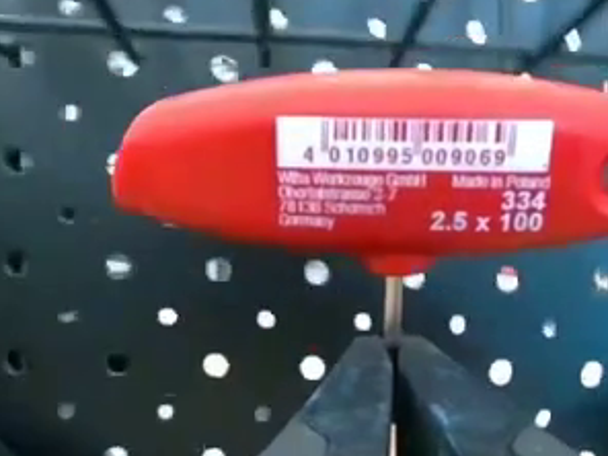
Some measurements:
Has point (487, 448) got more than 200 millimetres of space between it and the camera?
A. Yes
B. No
B
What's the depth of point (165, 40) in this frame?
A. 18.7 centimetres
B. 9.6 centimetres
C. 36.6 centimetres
A
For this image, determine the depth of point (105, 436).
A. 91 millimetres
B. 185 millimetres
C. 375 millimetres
B
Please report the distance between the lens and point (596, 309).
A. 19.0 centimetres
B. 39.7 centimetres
A
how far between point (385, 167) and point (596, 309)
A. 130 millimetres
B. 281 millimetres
A
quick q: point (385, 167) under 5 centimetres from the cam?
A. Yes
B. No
B
